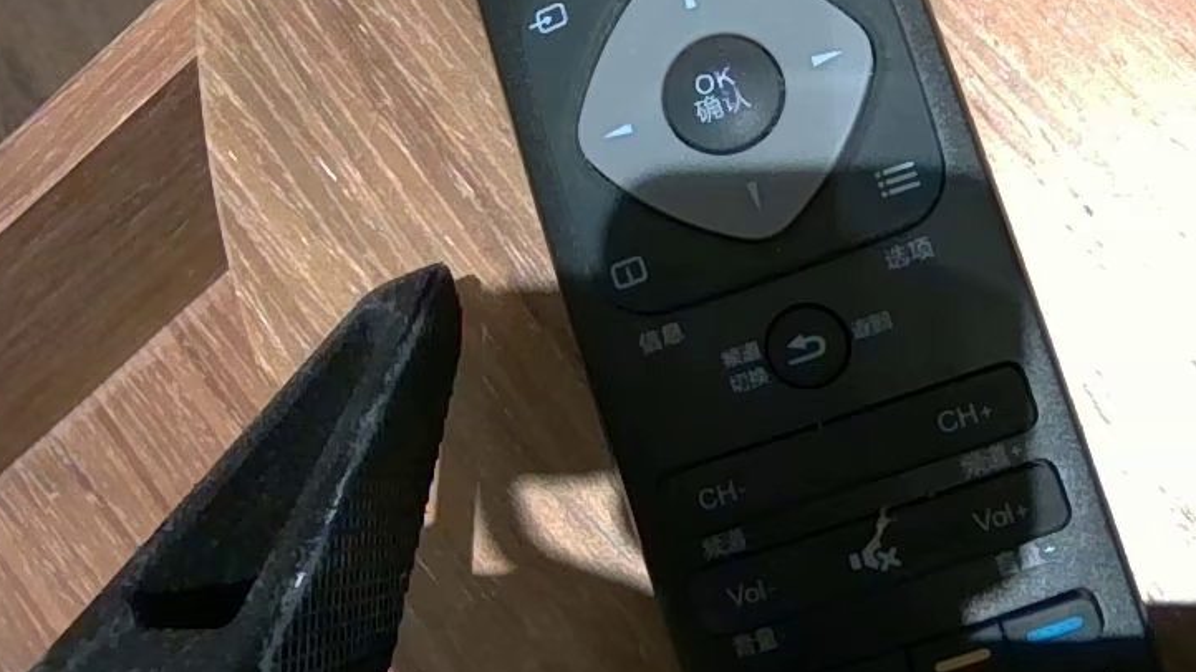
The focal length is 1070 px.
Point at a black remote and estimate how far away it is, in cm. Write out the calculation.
Pixel: (882, 548)
Edge pixels: (595, 395), (1016, 256)
Span in pixels = √((1016 - 595)² + (395 - 256)²) = 443 px
True span ≈ 4.7 cm
Depth = focal length · true span / span in pixels = 1070 · 4.7 / 443 = 11.4 cm
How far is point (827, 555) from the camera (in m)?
0.11
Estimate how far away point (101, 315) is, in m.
0.22
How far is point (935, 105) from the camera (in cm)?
11.5
